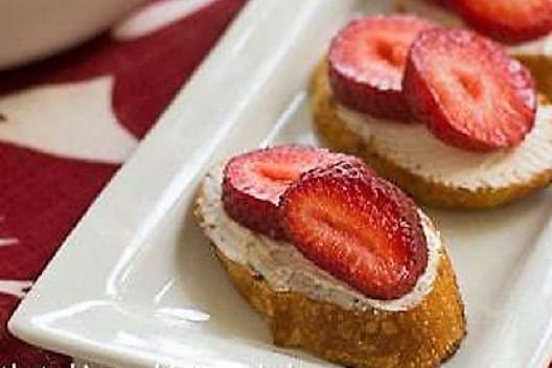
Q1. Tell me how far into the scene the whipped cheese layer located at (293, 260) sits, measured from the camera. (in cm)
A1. Estimated at 66.5 cm.

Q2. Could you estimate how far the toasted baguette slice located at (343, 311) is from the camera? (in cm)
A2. Estimated at 65.3 cm.

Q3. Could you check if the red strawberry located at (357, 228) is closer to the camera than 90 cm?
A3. yes

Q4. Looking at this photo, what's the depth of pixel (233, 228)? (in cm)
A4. Somewhere near 68.3 cm.

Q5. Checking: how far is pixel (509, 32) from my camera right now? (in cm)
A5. Close to 76.6 cm.

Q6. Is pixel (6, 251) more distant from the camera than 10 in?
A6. yes

